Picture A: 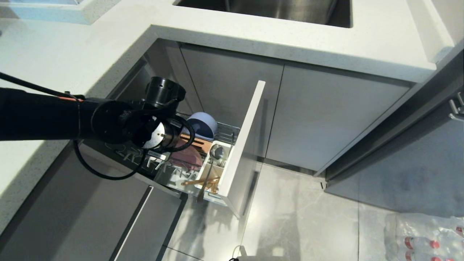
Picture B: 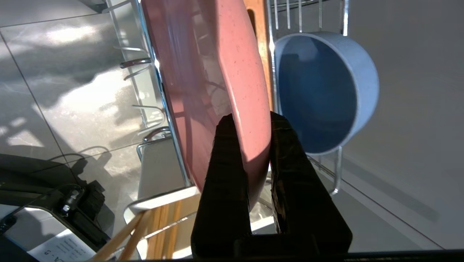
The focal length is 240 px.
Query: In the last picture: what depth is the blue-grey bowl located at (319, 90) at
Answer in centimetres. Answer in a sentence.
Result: Relative to the camera, the blue-grey bowl located at (319, 90) sits at a depth of 22.5 cm.
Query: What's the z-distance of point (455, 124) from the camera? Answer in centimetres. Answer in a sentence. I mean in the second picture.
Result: The z-distance from the camera to point (455, 124) is 22.6 cm.
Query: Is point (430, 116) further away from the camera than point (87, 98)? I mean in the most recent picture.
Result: Nope.
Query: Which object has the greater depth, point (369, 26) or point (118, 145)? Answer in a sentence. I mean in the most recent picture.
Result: Of point (369, 26) and point (118, 145), the one sitting further away is point (118, 145).
